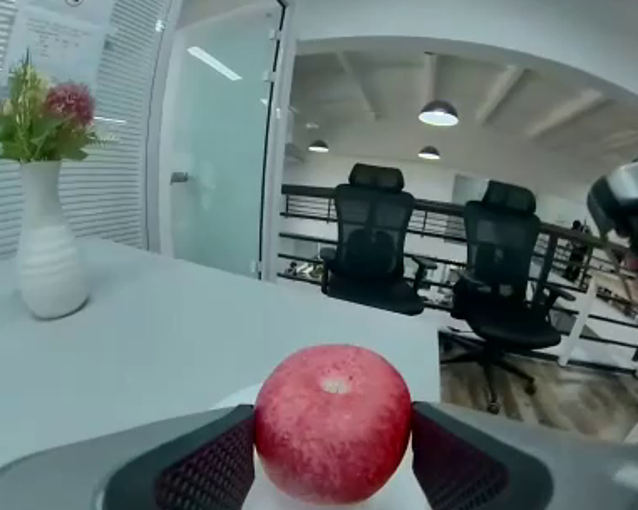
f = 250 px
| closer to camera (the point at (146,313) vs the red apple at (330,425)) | red apple at (330,425) |
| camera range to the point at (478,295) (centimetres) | 133.0 |
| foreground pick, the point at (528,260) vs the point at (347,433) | point at (347,433) |
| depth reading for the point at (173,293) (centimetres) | 37.1 |
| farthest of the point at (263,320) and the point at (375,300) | point at (375,300) |
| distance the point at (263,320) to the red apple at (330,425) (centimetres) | 26.3 |
